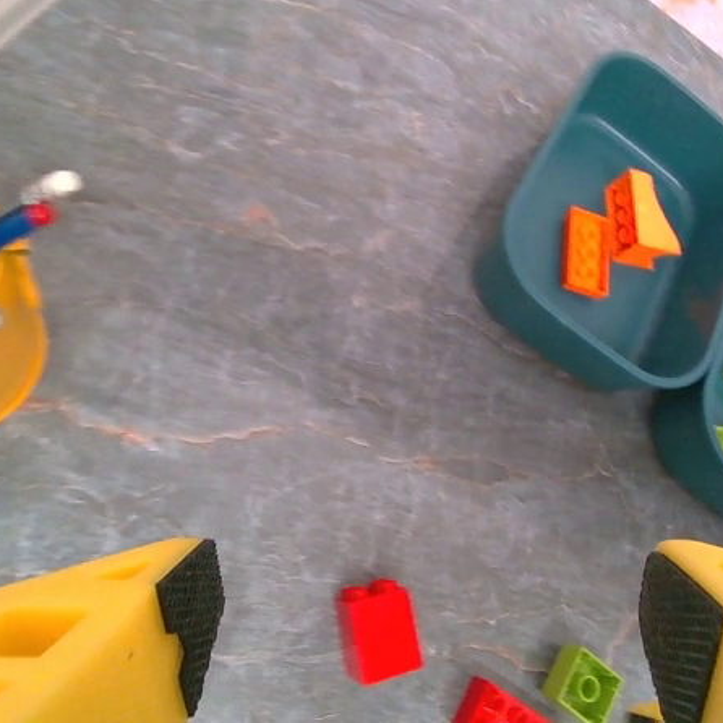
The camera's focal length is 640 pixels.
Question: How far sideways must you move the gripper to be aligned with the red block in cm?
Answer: left by 2.5 cm

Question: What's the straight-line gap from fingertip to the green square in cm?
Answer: 31.2 cm

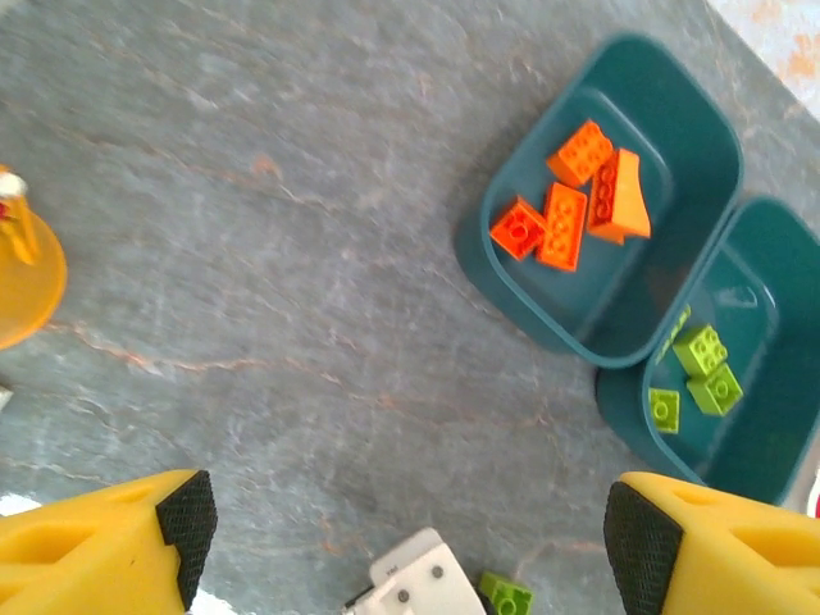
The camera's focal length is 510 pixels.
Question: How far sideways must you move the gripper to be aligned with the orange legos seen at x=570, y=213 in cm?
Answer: right by 12.7 cm

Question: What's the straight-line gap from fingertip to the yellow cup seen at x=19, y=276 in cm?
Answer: 25.5 cm

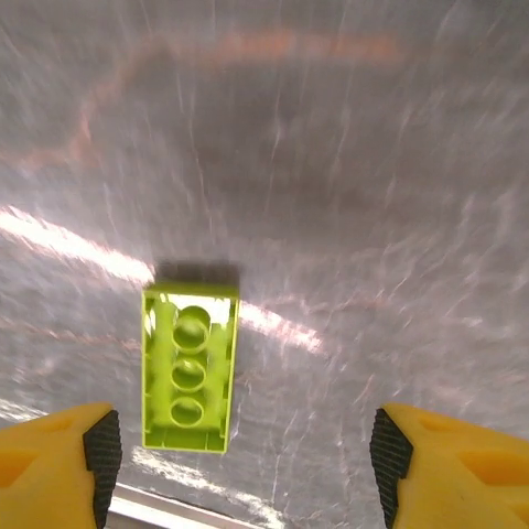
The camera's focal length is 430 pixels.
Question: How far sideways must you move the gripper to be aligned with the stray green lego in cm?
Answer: left by 2.0 cm

